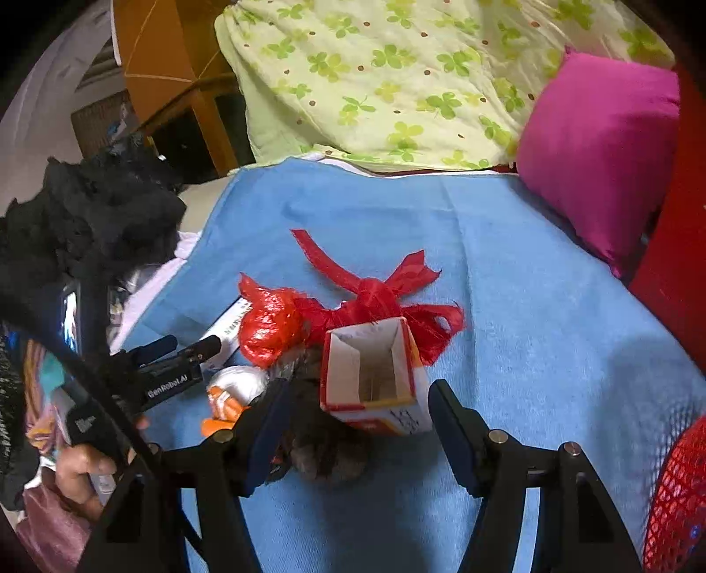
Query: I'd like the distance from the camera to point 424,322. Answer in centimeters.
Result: approx. 19.0 cm
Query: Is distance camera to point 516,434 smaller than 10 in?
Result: yes
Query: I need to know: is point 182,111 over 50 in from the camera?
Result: no
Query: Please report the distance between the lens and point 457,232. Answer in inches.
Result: approx. 12.9 in
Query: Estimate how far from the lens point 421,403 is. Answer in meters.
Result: approx. 0.124 m
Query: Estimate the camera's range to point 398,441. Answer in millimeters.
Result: approx. 174 mm
